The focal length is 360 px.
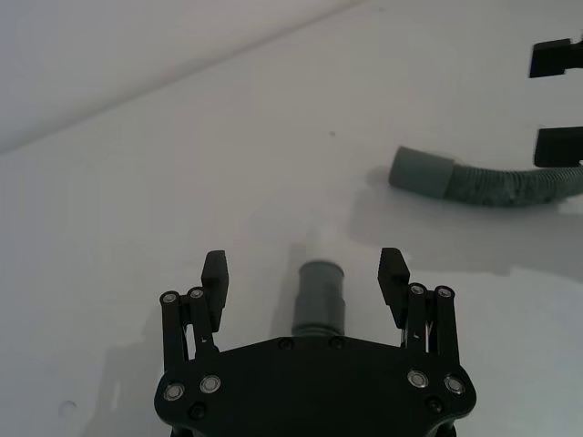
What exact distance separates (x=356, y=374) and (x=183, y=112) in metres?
0.275

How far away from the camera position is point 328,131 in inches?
11.98

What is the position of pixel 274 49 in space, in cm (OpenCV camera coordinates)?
(-1.8, -19.2, 40.1)

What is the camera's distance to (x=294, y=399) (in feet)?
0.303

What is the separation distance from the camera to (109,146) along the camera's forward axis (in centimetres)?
28.0

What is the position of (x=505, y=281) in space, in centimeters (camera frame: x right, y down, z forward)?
(12.7, 3.7, 21.1)

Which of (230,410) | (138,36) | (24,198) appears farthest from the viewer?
(138,36)

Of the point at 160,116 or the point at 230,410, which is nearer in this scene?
the point at 230,410

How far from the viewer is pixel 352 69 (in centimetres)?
38.2

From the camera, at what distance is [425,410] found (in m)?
0.089

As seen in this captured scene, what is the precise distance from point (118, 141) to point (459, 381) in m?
0.283

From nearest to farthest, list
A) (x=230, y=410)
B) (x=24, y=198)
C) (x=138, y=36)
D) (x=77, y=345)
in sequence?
(x=230, y=410) → (x=77, y=345) → (x=24, y=198) → (x=138, y=36)

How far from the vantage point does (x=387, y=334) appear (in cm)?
18.8

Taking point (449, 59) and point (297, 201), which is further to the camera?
point (449, 59)

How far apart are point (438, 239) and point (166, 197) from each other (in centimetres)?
18.4

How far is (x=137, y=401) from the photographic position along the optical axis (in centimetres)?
16.5

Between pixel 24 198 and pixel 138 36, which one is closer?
pixel 24 198

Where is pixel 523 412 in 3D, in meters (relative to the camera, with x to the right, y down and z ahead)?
(0.107, 0.089, 0.163)

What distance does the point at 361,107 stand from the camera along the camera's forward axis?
33.2cm

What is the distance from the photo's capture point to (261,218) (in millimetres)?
235

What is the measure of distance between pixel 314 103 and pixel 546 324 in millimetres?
246

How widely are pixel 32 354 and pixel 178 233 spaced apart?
9.6 cm

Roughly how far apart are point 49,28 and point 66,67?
0.030m
